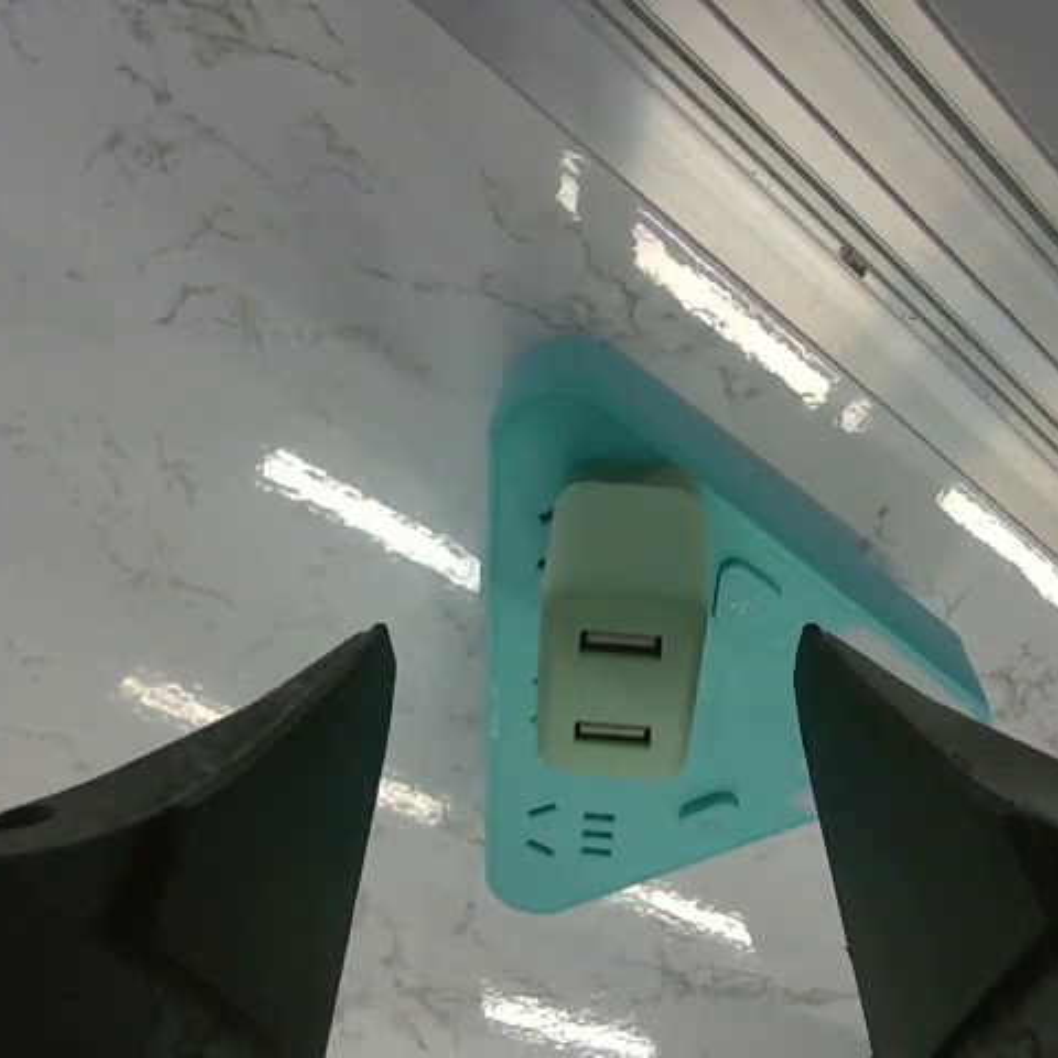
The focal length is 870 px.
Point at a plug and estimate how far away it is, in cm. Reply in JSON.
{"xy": [624, 563], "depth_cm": 13.2}
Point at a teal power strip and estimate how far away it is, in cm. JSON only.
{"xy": [571, 838], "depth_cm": 21.8}
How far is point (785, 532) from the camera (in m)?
0.181
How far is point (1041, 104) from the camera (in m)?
0.205
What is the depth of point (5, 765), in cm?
22.2
